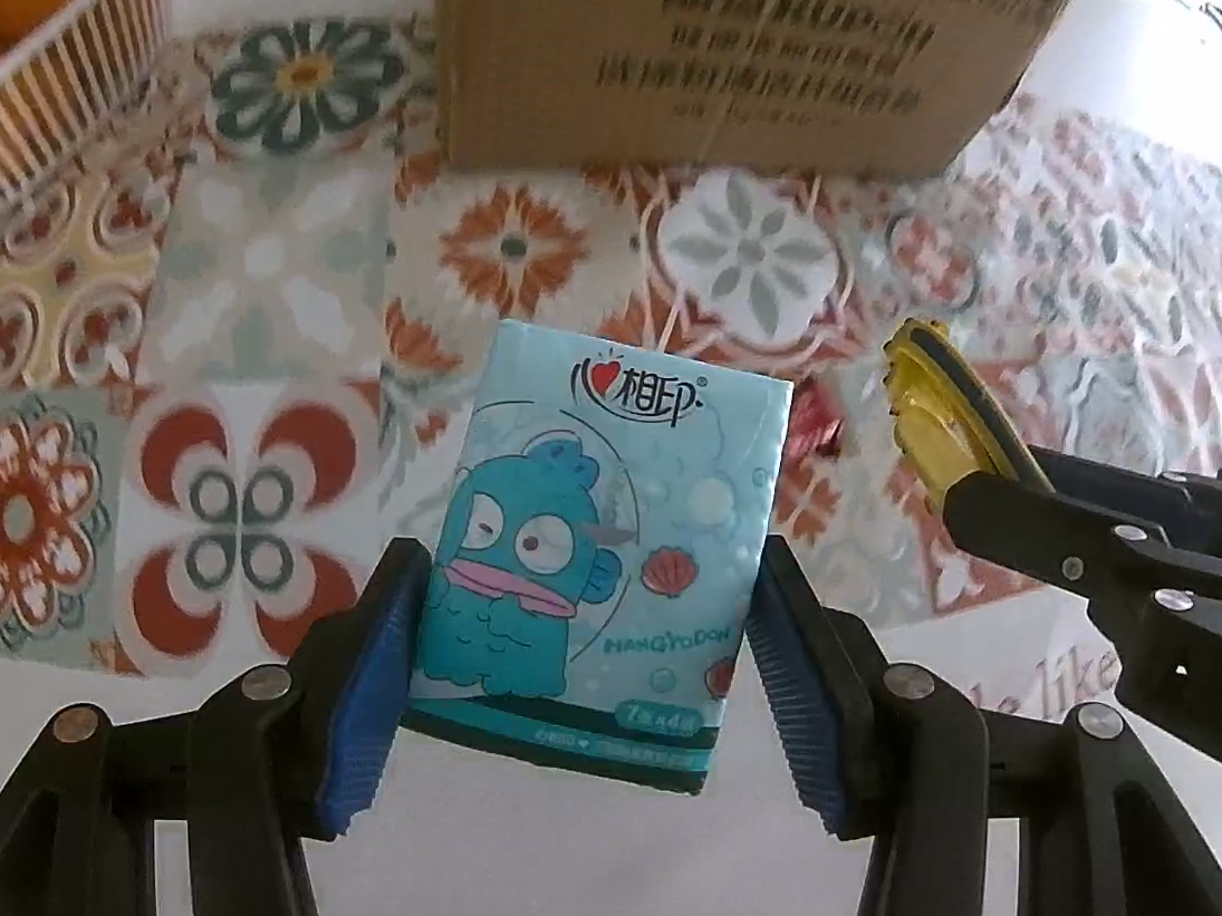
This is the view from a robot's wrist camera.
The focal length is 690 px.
The width of the teal tissue pack is 4.9 cm.
The straight-line distance between the patterned cloth at pixel (174, 402) and the teal tissue pack at pixel (602, 538) is 17.6 cm.
The camera depth at the teal tissue pack is 10.2 cm.
